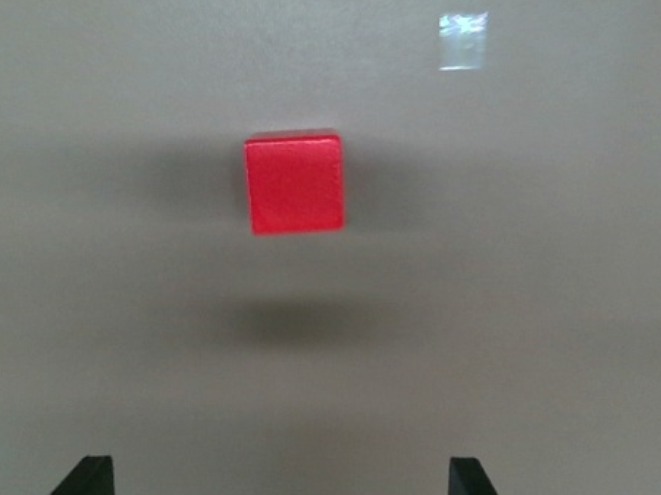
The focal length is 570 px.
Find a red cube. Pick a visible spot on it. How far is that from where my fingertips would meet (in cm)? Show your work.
Where the fingertips would meet: at (283, 471), depth ≈ 16.4 cm
Red cube: at (295, 184), depth ≈ 29.8 cm
Ahead = object depth - fingertip depth = 29.8 - 16.4 = 13.4 cm
Right of the fingertips ≈ -0.2 cm
Down from the fingertips ≈ -10.0 cm
Total distance = √(ahead² + right² + down²) = √(13.4² + (-0.2)² + (-10.0)²) = 16.7 cm
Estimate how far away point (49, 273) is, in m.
0.358
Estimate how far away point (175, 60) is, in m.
0.321
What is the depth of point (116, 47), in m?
0.319
